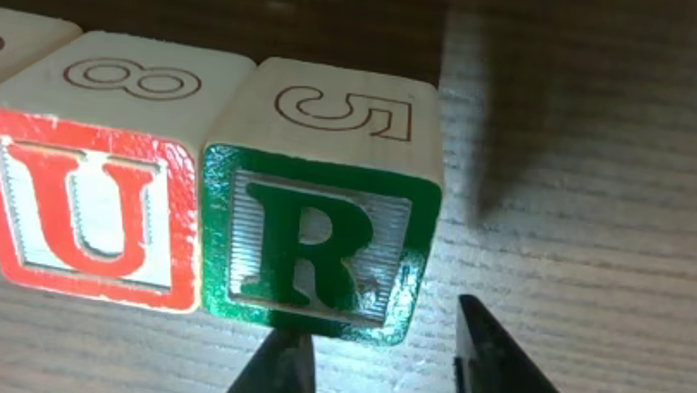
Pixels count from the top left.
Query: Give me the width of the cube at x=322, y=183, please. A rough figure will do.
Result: 3 centimetres.
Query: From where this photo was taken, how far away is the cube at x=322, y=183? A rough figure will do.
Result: 7 centimetres.
